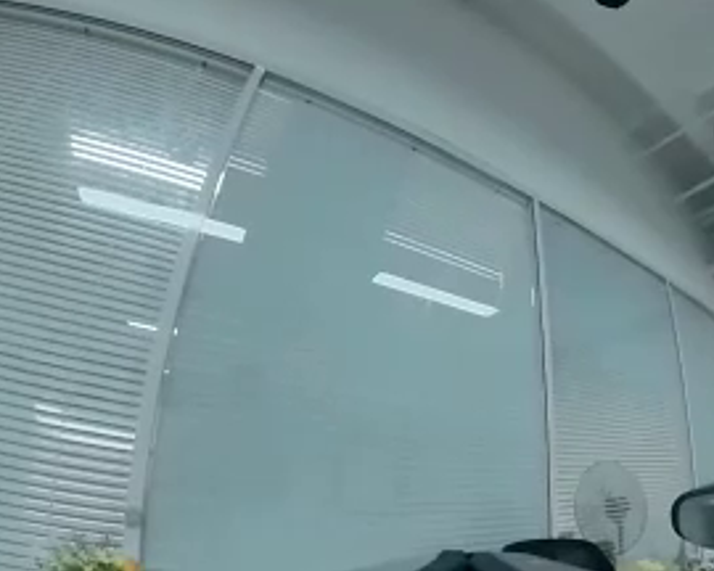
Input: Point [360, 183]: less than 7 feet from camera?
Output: Yes.
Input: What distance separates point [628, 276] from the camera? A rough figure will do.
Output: Around 5 feet.
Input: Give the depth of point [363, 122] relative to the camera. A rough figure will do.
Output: Around 4 feet.
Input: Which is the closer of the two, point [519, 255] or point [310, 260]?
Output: Point [310, 260].
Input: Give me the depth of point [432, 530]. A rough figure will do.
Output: Around 3 feet.
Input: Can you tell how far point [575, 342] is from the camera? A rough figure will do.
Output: Around 4 feet.
